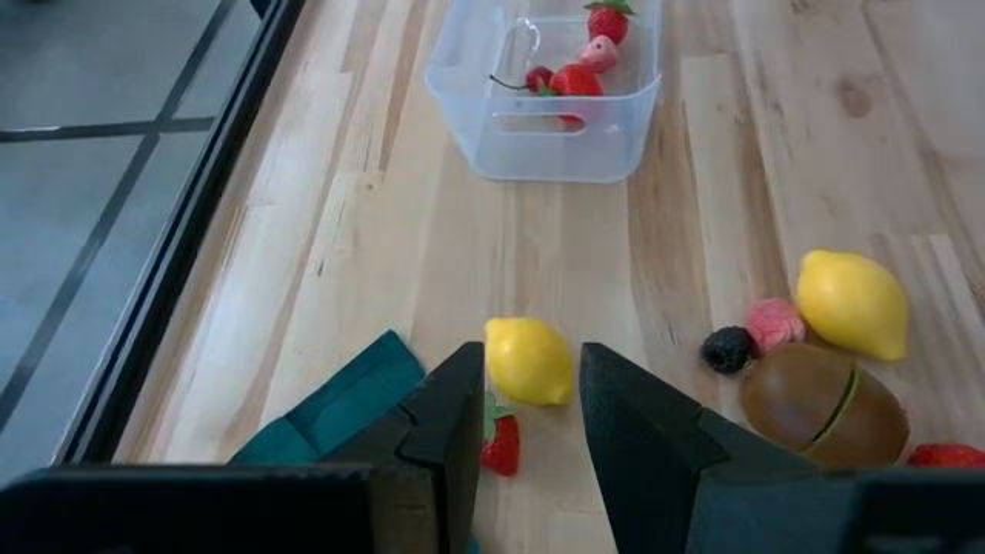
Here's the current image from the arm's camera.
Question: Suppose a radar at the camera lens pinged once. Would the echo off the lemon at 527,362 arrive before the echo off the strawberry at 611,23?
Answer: yes

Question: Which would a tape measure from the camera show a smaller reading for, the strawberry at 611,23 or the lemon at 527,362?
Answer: the lemon

